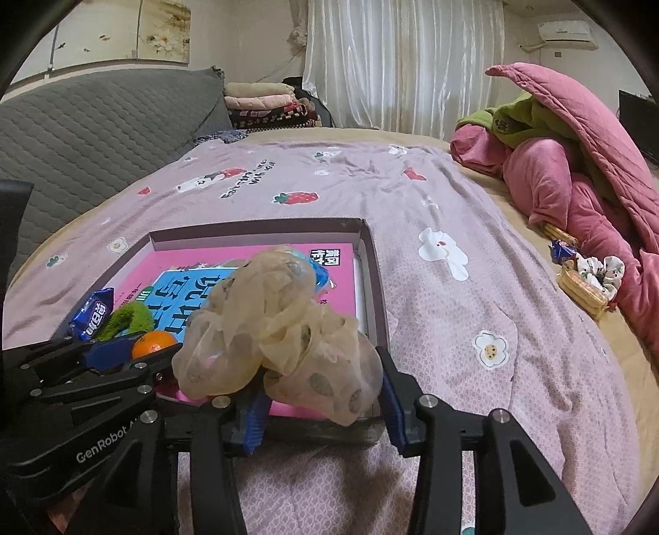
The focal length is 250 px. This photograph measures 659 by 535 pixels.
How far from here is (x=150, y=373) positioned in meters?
0.098

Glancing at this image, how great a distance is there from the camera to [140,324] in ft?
0.535

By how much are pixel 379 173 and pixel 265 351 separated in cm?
53.3

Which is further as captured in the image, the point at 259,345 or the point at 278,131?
the point at 278,131

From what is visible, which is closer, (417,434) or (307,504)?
(417,434)

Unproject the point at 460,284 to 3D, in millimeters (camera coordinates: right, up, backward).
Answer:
(135, 4, -232)

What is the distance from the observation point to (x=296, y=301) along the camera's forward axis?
96 millimetres

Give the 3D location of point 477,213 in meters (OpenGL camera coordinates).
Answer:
(0.249, 0.124, -0.352)

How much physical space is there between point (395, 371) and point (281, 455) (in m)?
0.081

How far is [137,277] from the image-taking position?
0.830ft

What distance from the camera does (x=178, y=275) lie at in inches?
9.92

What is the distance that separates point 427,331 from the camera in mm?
177

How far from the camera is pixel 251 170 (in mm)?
548

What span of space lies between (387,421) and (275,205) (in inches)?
14.78

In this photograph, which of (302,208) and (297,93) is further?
(297,93)

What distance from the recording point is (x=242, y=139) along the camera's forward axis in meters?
1.226

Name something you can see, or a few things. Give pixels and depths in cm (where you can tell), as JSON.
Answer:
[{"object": "beige sheer scrunchie", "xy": [276, 325], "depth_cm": 8.7}, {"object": "white scrunchie", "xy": [593, 276]}]

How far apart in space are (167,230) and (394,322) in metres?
0.311
